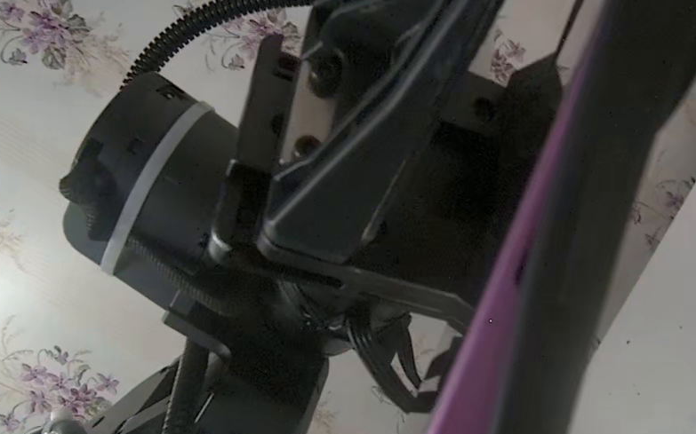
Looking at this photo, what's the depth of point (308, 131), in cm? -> 15.4 cm
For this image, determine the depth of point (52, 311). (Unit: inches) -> 28.7 in
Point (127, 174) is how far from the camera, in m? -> 0.236 m
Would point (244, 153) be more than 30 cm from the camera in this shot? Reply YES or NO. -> NO
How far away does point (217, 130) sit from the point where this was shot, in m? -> 0.246 m
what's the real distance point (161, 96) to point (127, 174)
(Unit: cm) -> 3.1 cm
